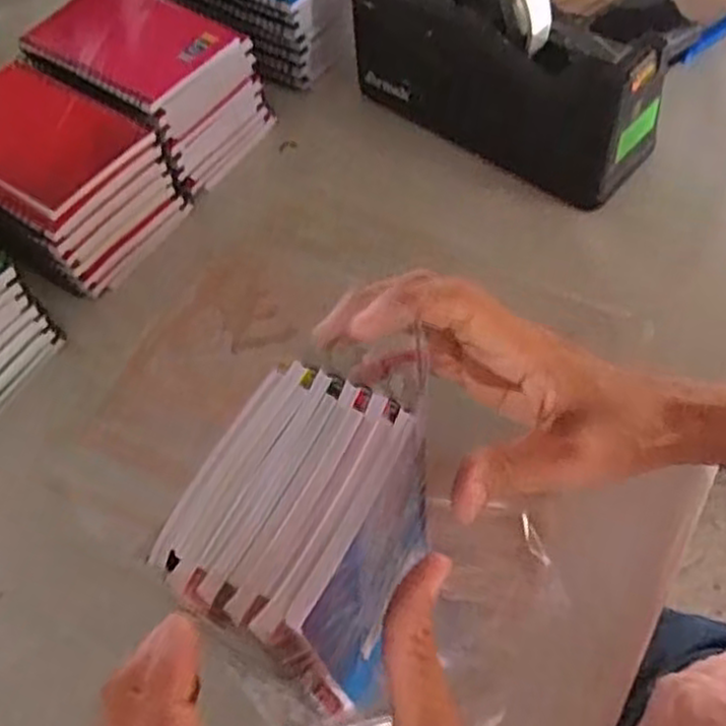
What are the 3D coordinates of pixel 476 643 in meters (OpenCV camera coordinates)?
(0.053, 0.130, 0.362)

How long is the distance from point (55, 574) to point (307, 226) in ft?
0.82

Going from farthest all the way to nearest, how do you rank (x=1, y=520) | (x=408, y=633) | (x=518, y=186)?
(x=518, y=186)
(x=1, y=520)
(x=408, y=633)

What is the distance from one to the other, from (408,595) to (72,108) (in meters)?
0.37

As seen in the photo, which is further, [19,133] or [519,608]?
[19,133]

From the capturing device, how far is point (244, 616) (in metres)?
0.24

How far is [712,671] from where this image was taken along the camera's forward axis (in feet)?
1.32

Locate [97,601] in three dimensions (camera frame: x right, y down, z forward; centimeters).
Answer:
(-12.8, 11.5, 37.6)

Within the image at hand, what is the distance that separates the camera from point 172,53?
47.1cm

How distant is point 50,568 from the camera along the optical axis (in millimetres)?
387

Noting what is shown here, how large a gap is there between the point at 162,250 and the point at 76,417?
0.12 m

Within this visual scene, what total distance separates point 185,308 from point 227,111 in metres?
0.14

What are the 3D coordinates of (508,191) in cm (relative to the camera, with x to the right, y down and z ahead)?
(9.6, -11.4, 50.3)

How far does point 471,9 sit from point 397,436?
1.018 ft

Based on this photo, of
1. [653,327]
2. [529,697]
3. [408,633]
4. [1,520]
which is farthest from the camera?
[653,327]

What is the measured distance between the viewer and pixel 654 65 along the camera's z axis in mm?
431

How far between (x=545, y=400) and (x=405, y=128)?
29.7 centimetres

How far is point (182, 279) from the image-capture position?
47.7cm

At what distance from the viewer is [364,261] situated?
47.7 centimetres

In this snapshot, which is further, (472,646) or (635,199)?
(635,199)

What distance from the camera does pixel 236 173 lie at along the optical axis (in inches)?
20.58

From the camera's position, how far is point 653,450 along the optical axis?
31.5 centimetres

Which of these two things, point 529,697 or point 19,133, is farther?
point 19,133
